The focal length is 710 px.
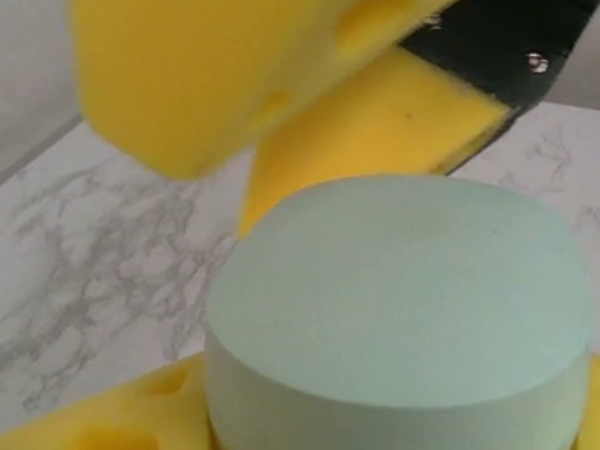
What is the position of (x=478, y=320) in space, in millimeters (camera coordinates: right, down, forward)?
(16, 9, 62)

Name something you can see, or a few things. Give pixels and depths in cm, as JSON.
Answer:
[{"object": "pale green case", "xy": [398, 382], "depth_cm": 5.7}]

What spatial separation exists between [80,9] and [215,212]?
522mm

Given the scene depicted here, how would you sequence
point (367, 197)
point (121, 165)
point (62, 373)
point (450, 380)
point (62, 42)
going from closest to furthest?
point (450, 380) < point (367, 197) < point (62, 373) < point (121, 165) < point (62, 42)

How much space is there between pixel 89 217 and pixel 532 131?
1.271 feet

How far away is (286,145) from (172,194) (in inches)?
18.77

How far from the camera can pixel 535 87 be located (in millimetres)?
148

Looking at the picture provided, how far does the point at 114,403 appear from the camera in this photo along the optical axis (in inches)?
2.93

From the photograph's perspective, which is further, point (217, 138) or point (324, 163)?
point (324, 163)

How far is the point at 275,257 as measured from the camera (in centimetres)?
7.3

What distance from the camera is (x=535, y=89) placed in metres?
0.148

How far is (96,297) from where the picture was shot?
536 mm

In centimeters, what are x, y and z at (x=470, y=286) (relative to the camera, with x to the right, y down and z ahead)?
(1.6, 0.6, 6.6)

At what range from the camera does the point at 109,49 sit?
2.76 inches

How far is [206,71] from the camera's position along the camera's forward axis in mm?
65

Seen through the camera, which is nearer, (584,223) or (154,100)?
(154,100)

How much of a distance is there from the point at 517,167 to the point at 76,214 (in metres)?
0.371

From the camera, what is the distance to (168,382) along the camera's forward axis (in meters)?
0.079
